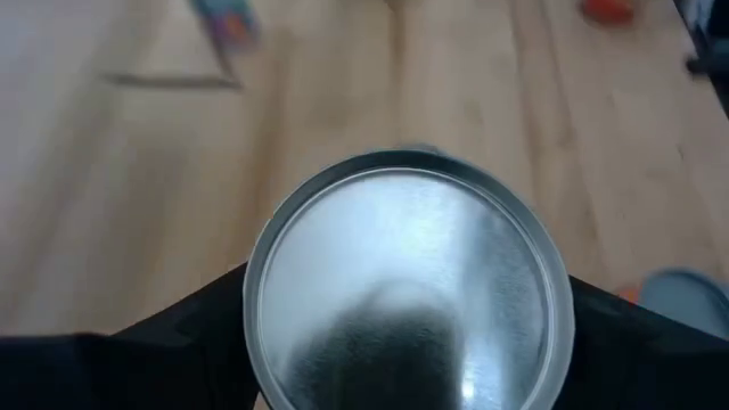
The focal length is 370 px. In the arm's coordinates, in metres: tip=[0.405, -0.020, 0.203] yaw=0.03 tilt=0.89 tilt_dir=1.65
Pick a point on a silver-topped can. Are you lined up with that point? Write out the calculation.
Silver-topped can: pixel (406, 289)
Where the gripper would land if lowered vertically: (400, 273)
Offset right in the picture ≈ 0.001 m
Offset up in the picture ≈ -0.012 m
Picture right, in the arm's axes = (cos(yaw), sin(yaw)) = (cos(0.03), sin(0.03)) = (1.000, 0.030)
Picture up, in the arm's axes = (-sin(yaw), cos(yaw)) = (-0.030, 1.000)
Move = offset right * picture right + offset up * picture up = 0.001 * (1.000, 0.030) + (-0.012) * (-0.030, 1.000) = (0.001, -0.012) m
Goal = tip + move = (0.405, -0.020) + (0.001, -0.012) = (0.406, -0.032) m
Distance to move = sqrt(0.001^2 + (-0.012)^2) = 0.012 m
Lined up (within 0.02 m)? 0.012 < 0.02, so yes
